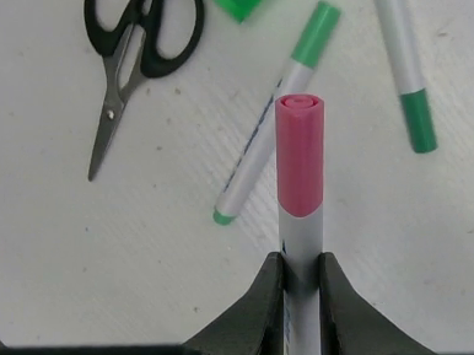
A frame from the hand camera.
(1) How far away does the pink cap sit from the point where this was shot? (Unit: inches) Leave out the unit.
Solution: 4.9
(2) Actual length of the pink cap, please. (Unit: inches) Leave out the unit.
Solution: 1.3
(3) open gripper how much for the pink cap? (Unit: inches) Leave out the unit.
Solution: 0.5
